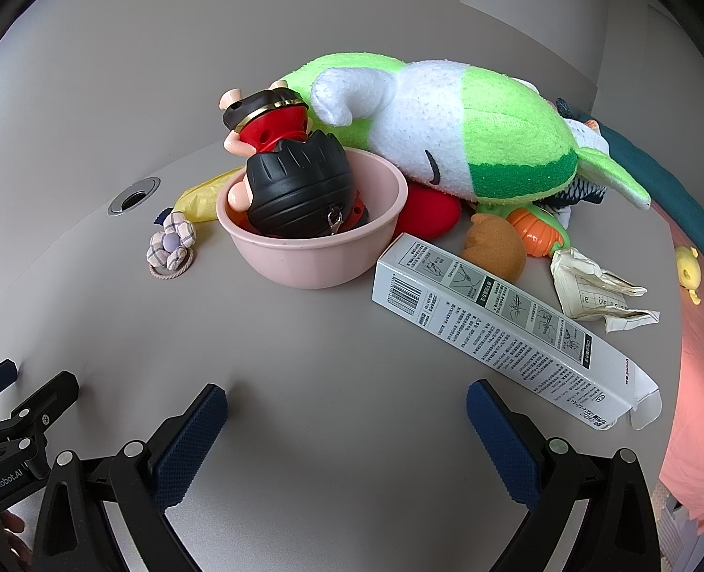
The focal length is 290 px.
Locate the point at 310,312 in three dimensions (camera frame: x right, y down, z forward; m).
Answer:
(-0.023, 0.014, 0.159)

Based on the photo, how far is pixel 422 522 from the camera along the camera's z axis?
90 mm

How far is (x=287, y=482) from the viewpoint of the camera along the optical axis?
0.103 m

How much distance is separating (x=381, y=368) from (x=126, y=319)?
17.4 centimetres

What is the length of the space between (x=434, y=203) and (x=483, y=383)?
0.380 feet

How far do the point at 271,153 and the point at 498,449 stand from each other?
0.498 feet

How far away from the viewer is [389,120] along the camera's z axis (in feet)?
0.475

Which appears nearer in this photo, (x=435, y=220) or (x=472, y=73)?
(x=472, y=73)

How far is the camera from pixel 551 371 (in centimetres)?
11.0

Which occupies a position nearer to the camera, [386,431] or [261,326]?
[386,431]

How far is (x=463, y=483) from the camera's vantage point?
0.100 m

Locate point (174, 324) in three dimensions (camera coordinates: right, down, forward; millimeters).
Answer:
(-110, 22, 155)

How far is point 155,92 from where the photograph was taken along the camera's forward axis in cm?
19.0

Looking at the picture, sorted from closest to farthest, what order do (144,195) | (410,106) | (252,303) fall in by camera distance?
(410,106) < (252,303) < (144,195)

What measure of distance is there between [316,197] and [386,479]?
0.128 metres

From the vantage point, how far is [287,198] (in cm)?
12.3

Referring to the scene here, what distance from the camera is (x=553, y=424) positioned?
11.2 centimetres

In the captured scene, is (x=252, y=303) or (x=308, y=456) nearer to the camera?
(x=308, y=456)

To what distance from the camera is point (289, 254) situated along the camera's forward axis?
12.0cm

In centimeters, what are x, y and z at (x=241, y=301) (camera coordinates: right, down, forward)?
(-6.6, 0.9, 16.5)

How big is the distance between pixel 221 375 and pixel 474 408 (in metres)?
0.123

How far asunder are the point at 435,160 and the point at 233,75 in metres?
0.252

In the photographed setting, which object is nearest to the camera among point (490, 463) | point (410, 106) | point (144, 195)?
point (490, 463)
